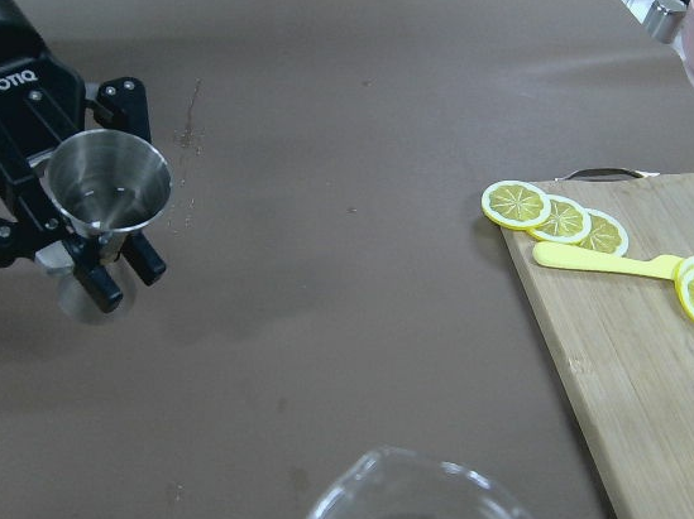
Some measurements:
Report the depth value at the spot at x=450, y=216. ~52.0 centimeters
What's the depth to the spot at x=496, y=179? ~55.5 centimeters
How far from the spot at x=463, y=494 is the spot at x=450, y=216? ~24.1 centimeters
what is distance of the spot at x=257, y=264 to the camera ~47.1 centimeters
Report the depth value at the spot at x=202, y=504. ~35.6 centimeters
